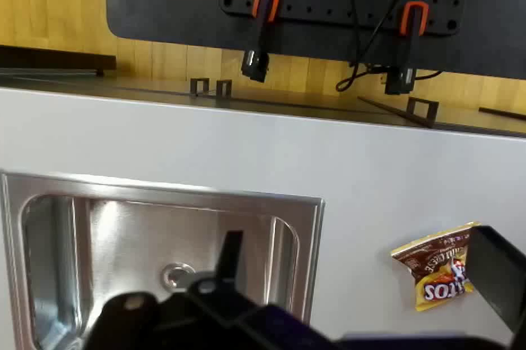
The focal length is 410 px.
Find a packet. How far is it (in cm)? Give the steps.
Position in the image: (434, 255)
Edges: (433, 234), (457, 296)
Apparent size = sqrt((457 - 433)^2 + (296 - 234)^2) = 66 px
Physical size: about 9.9 cm
Depth = focal length * physical size / apparent size = 410 * 9.9 / 66 = 61.5 cm
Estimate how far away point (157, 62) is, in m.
1.364
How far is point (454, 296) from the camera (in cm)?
59.2
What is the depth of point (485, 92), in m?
1.339
